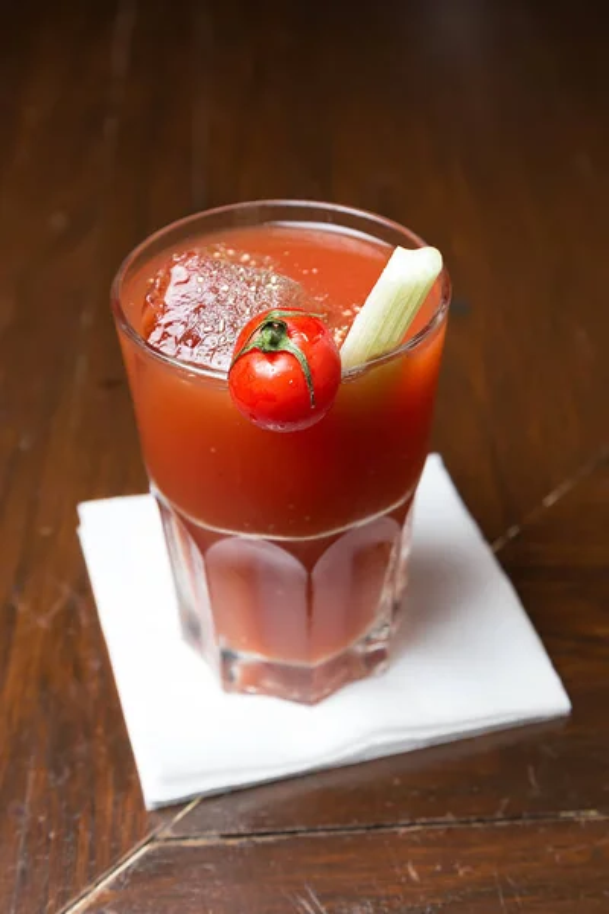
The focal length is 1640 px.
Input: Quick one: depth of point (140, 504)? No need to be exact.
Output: Estimated at 54 cm.
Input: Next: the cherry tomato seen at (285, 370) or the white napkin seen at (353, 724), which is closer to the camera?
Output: Looks like the cherry tomato.
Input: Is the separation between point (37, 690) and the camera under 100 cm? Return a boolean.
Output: true
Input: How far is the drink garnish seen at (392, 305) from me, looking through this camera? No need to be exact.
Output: The depth is 41 cm.
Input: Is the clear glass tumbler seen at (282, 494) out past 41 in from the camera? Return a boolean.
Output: false
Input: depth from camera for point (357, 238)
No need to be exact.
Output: Roughly 49 cm.
